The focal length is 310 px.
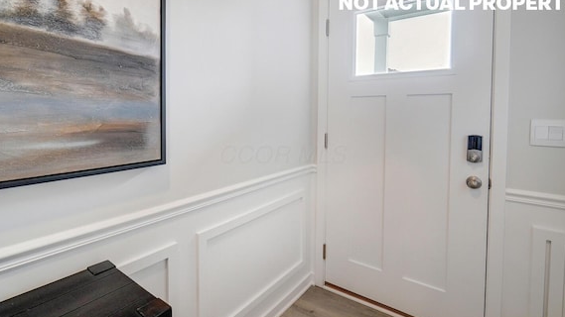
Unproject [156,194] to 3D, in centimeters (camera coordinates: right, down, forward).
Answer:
(-48, 14, 121)

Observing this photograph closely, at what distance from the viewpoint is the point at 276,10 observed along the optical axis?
1790 millimetres

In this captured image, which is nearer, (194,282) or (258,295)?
(194,282)

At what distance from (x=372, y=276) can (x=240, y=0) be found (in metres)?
1.81

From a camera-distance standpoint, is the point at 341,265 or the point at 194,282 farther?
the point at 341,265

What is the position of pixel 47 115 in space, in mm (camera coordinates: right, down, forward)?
(-651, -120, 868)

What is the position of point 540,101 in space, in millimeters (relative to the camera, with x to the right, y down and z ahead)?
(1200, -266, 1452)

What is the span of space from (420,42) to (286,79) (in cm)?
78

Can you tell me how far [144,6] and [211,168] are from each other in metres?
0.69

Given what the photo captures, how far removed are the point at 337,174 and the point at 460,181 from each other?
73cm

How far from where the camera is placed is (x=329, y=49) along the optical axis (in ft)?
6.77

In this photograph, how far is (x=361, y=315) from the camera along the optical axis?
6.41ft

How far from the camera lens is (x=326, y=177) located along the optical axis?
2.17m

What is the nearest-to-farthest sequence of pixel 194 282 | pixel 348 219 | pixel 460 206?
1. pixel 194 282
2. pixel 460 206
3. pixel 348 219

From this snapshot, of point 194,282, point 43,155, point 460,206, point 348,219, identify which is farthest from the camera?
point 348,219

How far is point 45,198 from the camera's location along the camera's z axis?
0.92 m

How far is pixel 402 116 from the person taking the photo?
182 cm

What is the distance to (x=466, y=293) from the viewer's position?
1.73 m

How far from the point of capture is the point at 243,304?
1.69 metres

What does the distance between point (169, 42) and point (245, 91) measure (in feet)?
1.58

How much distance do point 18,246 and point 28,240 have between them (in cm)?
3

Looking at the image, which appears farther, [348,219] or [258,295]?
[348,219]

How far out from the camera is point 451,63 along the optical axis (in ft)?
5.44
